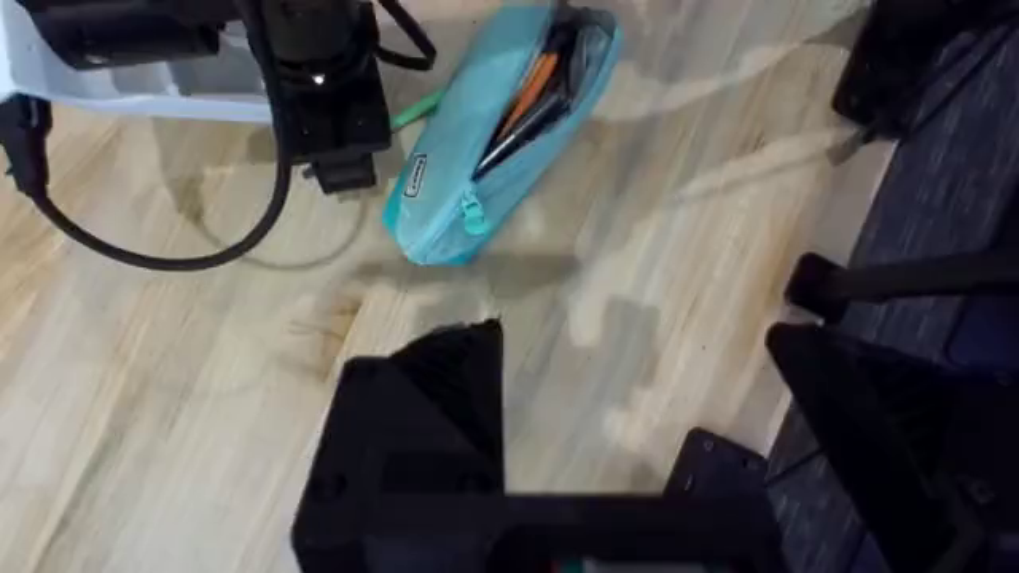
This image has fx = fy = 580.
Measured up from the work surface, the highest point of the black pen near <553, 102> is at 7.6 centimetres.
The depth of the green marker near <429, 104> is 47.3 centimetres.
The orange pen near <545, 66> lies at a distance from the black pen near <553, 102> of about 3.1 centimetres.
